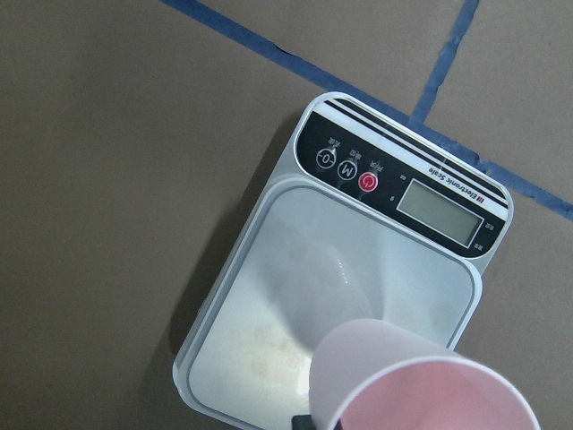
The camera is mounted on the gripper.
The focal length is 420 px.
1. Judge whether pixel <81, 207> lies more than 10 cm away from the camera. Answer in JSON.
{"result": true}
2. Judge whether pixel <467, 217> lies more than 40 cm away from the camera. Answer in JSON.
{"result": false}
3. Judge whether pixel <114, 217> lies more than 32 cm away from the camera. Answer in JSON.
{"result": false}
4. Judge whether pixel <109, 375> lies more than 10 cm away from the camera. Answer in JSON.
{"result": true}
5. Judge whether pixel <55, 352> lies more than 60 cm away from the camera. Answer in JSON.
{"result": false}
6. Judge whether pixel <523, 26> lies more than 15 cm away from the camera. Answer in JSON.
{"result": true}
